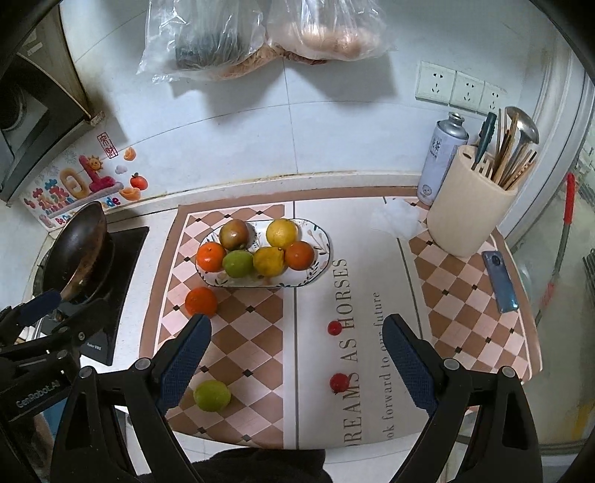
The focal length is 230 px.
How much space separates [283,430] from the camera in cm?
29.1

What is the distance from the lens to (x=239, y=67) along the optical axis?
28.1cm

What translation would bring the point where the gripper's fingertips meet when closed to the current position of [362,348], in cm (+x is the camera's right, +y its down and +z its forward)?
(11.2, 12.9, 22.9)

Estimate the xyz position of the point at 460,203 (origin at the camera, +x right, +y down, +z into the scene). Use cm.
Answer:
(31.2, -9.3, 34.7)

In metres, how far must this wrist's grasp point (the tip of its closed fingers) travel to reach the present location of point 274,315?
0.293

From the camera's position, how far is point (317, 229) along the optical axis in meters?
0.473

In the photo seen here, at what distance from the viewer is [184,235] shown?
1.772ft

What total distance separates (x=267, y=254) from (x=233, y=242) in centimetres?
8.6

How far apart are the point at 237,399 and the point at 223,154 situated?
20.28 inches

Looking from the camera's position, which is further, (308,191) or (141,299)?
(308,191)

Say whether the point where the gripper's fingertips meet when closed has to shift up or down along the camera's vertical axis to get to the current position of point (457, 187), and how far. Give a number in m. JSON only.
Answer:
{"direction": "up", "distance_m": 0.159}

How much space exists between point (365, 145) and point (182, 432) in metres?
0.716

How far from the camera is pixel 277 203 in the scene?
56.6 cm

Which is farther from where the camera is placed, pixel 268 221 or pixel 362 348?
pixel 268 221

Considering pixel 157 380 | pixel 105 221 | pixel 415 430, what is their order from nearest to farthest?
pixel 157 380
pixel 415 430
pixel 105 221

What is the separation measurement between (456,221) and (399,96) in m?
0.284

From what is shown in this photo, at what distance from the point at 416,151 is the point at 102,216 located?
2.623 ft

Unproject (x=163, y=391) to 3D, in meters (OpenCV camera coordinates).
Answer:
(-0.047, 0.050, 0.060)

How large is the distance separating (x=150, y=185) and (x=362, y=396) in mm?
716

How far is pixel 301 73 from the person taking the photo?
0.333m

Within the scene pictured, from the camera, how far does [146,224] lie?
1.923 feet

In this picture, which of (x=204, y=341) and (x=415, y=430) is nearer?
(x=204, y=341)

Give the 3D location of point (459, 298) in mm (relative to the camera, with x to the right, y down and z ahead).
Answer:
(334, 95, 378)

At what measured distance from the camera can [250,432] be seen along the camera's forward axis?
291 millimetres

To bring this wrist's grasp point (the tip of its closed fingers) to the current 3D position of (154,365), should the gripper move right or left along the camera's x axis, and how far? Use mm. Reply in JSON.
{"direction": "left", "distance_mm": 55}

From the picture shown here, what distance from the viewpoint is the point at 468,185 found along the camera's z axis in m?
0.312

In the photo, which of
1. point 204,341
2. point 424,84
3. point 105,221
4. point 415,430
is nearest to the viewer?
point 204,341
